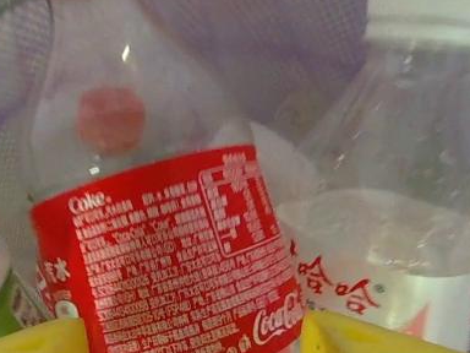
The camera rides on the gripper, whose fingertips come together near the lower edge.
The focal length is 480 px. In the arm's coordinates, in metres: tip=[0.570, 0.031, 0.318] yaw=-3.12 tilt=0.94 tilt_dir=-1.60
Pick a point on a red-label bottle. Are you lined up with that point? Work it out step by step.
Red-label bottle: pixel (159, 273)
Where the gripper would land if lowered vertically: (193, 339)
Error right in the image ≈ -0.007 m
Error up in the image ≈ 0.012 m
Image right, in the arm's axes = (cos(yaw), sin(yaw)) = (cos(-3.12), sin(-3.12)) = (-1.000, -0.022)
Image up, in the arm's axes = (-sin(yaw), cos(yaw)) = (0.022, -1.000)
Move = error right × image right + error up × image up = -0.007 × (-1.000, -0.022) + 0.012 × (0.022, -1.000) = (0.007, -0.012) m
New position = tip + move = (0.570, 0.031) + (0.007, -0.012) = (0.577, 0.019) m
Length of the move = √(0.007² + (-0.012)²) = 0.014 m
Lined up (within 0.02 m)? 0.014 < 0.02, so yes
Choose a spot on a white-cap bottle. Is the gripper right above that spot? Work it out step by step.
White-cap bottle: pixel (421, 211)
Where the gripper would land if lowered vertically: (193, 339)
Error right in the image ≈ 0.061 m
Error up in the image ≈ 0.031 m
Image right, in the arm's axes = (cos(yaw), sin(yaw)) = (cos(-3.12), sin(-3.12)) = (-1.000, -0.022)
Image up, in the arm's axes = (-sin(yaw), cos(yaw)) = (0.022, -1.000)
Move = error right × image right + error up × image up = 0.061 × (-1.000, -0.022) + 0.031 × (0.022, -1.000) = (-0.060, -0.032) m
New position = tip + move = (0.570, 0.031) + (-0.060, -0.032) = (0.510, -0.001) m
Length of the move = √((-0.060)² + (-0.032)²) = 0.068 m
Lined up (within 0.02 m)? 0.068 ≥ 0.02, so no
